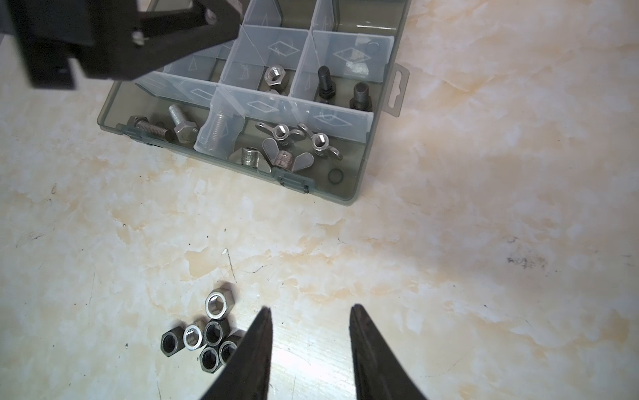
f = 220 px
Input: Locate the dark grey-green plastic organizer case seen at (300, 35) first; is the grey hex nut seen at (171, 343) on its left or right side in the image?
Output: Left
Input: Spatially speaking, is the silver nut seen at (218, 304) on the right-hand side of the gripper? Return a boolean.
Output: False
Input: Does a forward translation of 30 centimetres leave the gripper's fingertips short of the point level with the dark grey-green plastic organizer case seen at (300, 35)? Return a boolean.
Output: False
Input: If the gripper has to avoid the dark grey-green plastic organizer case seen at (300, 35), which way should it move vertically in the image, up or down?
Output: Down
